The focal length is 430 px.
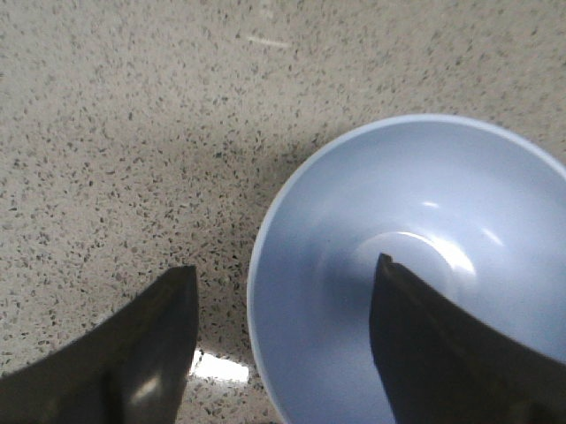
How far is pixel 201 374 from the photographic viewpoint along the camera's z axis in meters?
0.197

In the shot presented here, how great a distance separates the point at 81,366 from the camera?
0.229ft

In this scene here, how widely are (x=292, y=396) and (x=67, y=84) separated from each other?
18.3 centimetres

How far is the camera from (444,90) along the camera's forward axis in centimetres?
22.5

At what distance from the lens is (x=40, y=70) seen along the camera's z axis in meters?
0.223

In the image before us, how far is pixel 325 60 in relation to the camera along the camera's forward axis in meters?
0.227

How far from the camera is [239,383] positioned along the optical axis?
196 millimetres

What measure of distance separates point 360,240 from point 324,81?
84mm

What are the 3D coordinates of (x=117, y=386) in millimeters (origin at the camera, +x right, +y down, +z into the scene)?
(-27, 31, 70)

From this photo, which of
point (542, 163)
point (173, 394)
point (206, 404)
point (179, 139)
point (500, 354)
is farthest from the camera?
point (179, 139)

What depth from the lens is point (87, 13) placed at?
22.9 cm

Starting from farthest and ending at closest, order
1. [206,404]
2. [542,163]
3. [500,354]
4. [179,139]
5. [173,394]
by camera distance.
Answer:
[179,139]
[206,404]
[542,163]
[173,394]
[500,354]

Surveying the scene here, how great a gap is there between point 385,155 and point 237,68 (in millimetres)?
94

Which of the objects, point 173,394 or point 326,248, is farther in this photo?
point 326,248

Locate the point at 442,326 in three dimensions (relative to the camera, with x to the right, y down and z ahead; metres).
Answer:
(0.030, 0.025, 0.082)

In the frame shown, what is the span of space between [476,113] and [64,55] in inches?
8.39

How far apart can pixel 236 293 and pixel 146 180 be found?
0.070 metres

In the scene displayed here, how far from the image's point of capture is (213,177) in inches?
8.41

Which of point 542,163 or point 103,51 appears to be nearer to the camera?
point 542,163

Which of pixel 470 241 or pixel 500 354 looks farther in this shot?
pixel 470 241

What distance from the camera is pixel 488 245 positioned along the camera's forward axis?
200 mm

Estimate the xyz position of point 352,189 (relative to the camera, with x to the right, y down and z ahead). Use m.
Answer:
(0.030, -0.001, 0.190)

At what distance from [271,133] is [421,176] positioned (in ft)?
0.247
